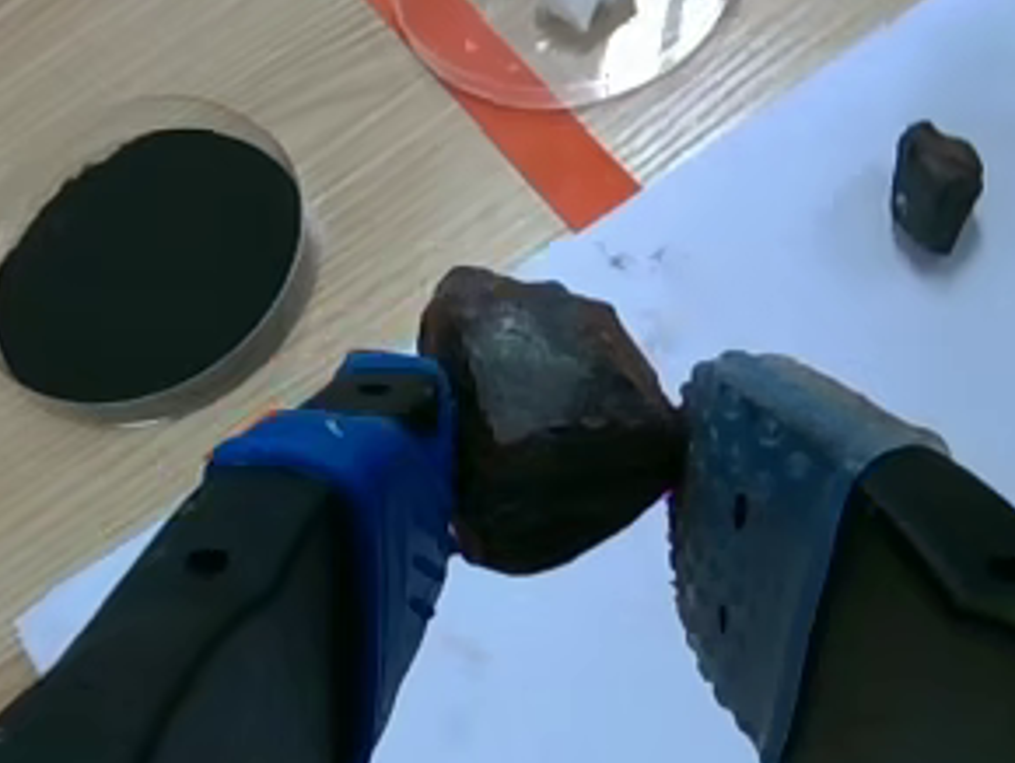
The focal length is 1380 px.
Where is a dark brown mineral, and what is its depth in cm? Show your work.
Pixel: (540, 414)
Edges: (530, 281), (584, 552)
Span in pixels = sqrt((584 - 530)**2 + (552 - 281)**2) = 276 px
Actual span ~ 2.9 cm
Depth = focal length * actual span / span in pixels = 1380 * 2.9 / 276 = 14.5 cm
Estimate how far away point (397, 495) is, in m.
0.121
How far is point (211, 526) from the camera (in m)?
0.107
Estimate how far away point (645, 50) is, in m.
0.347
